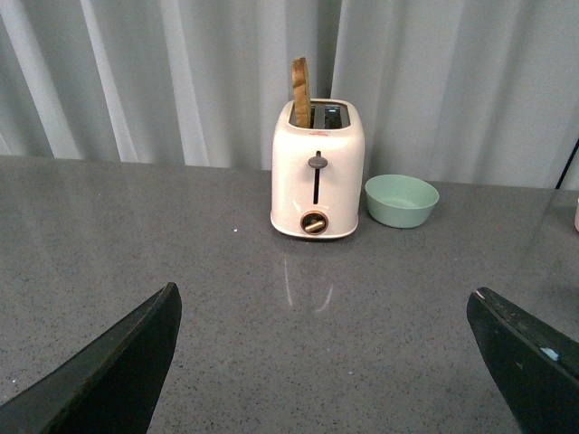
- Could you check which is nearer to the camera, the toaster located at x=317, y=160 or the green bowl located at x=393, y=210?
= toaster
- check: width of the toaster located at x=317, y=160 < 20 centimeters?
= Yes.
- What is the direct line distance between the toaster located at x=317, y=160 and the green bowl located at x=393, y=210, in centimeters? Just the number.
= 17.4
